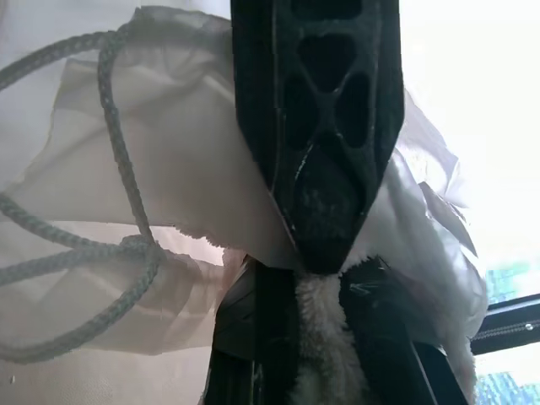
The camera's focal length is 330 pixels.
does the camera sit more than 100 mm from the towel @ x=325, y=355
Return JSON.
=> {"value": false}
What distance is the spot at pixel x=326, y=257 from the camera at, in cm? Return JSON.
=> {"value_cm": 6.1}
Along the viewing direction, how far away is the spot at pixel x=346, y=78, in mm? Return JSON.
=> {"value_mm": 54}
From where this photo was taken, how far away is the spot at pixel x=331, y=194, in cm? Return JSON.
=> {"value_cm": 5.7}
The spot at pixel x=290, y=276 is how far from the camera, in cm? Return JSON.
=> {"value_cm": 6.4}
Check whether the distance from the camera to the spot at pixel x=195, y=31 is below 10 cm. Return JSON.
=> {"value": true}
